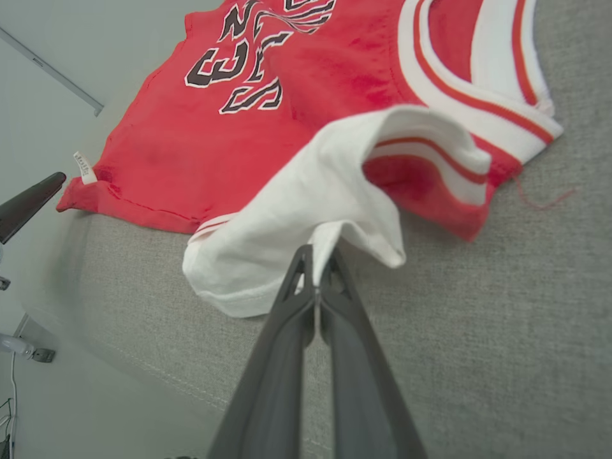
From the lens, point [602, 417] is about 0.08 m away.
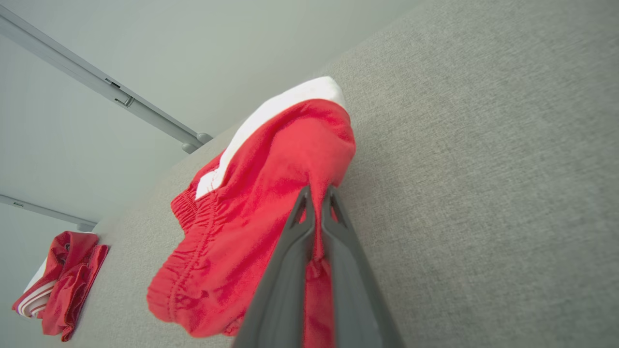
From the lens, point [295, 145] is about 0.12 m away.
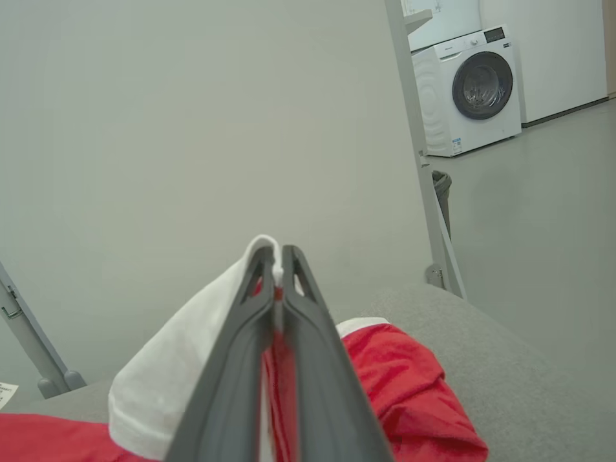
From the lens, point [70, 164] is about 0.57 m away.
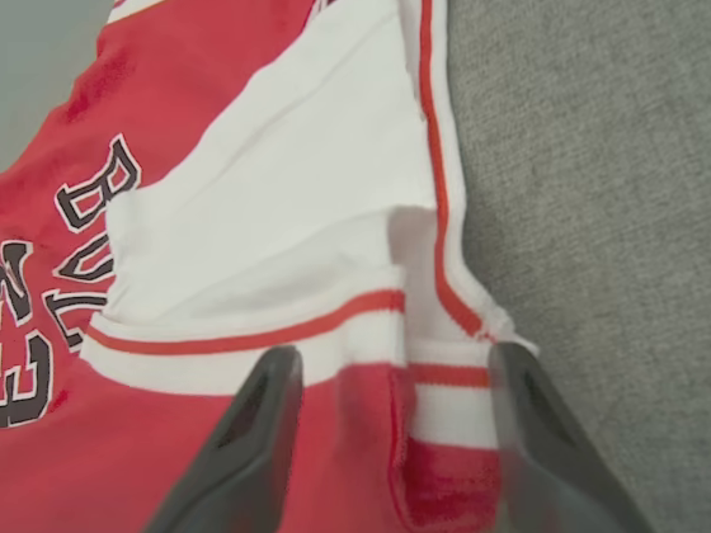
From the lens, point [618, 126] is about 0.12 m away.
